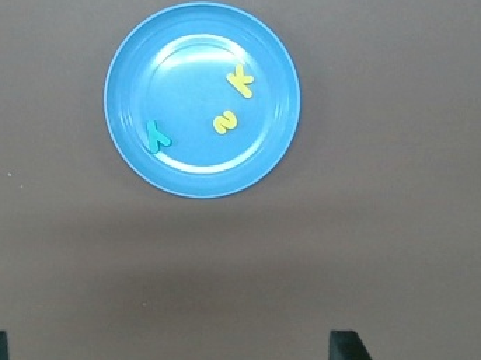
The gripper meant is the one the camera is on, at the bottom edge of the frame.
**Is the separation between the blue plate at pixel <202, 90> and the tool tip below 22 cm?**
nope

